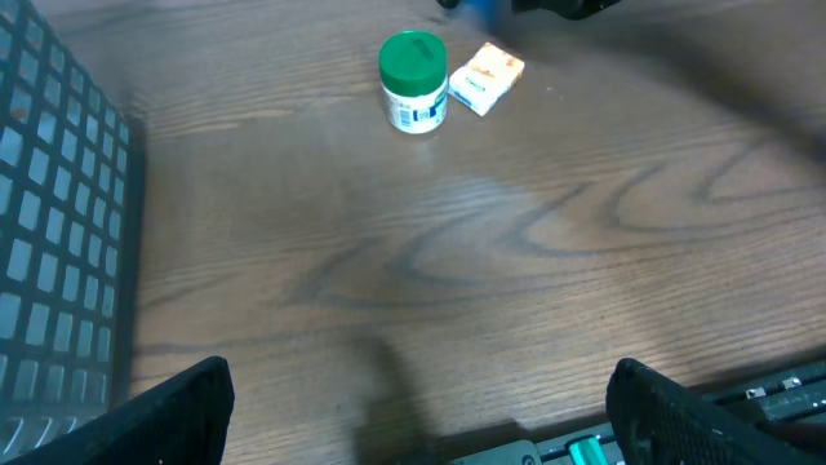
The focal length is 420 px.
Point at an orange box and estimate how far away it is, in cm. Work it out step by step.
Pixel: (487, 78)
Edges: (461, 100), (509, 53)
Size in pixels = sqrt((509 - 461)**2 + (100 - 53)**2) = 67 px
Real size ~ 7.5 cm
Depth = focal length * real size / size in pixels = 420 * 7.5 / 67 = 47.0 cm
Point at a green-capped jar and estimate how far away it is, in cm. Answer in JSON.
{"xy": [414, 79], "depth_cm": 38.2}
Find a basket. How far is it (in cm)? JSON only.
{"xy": [50, 233], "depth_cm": 29.2}
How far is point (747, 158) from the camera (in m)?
0.43
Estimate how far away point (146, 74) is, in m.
0.52
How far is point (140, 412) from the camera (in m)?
0.07
